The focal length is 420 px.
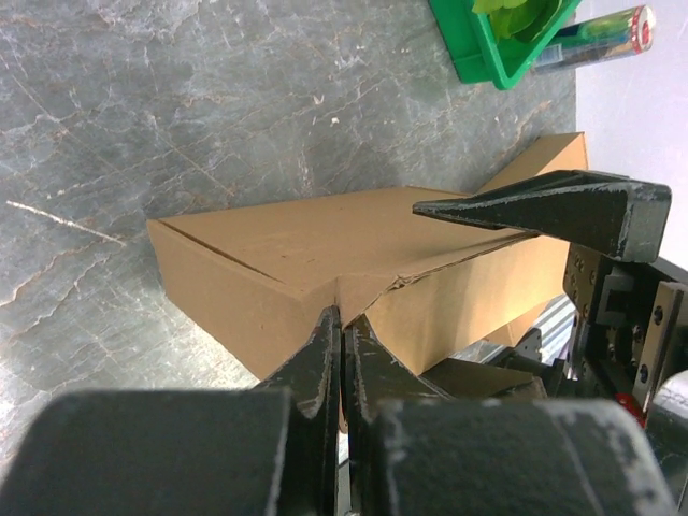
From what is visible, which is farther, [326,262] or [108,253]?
[108,253]

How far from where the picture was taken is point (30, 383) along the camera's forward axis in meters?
0.271

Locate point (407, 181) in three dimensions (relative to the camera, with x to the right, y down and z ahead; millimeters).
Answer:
(63, -86, 464)

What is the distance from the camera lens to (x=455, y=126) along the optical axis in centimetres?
50.1

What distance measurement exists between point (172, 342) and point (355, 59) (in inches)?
11.79

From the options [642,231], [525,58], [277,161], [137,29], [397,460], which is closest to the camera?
[397,460]

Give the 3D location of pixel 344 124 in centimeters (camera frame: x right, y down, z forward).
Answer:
(-0.6, -12.8, 40.0)

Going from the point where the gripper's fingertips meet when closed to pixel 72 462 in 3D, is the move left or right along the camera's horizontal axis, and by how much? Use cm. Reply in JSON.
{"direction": "left", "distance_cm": 1.8}

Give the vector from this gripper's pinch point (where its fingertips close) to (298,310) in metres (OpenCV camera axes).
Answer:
(-0.017, 0.000, 0.009)

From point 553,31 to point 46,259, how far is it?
1.829 feet

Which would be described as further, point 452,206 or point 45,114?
point 45,114

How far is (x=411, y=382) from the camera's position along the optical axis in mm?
84

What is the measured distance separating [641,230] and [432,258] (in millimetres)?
87

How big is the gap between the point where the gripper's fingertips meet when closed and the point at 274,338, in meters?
0.046

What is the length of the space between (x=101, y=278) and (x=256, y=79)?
0.632ft

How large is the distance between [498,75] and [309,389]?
0.456 metres

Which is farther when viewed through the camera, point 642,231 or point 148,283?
point 148,283

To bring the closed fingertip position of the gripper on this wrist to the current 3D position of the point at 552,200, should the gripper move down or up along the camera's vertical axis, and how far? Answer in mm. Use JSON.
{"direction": "up", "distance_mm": 41}

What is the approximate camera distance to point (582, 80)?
0.686 meters

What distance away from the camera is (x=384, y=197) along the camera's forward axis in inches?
14.93

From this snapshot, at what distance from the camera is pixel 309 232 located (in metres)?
0.257

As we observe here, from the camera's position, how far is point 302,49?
36.1 cm

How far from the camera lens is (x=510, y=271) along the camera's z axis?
244 mm

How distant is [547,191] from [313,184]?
25.9cm

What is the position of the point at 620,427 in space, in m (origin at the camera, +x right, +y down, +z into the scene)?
(0.021, 0.013, 0.032)

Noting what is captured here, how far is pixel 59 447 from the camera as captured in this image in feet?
0.101

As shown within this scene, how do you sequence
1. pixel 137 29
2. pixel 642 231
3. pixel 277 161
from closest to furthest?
pixel 642 231
pixel 137 29
pixel 277 161
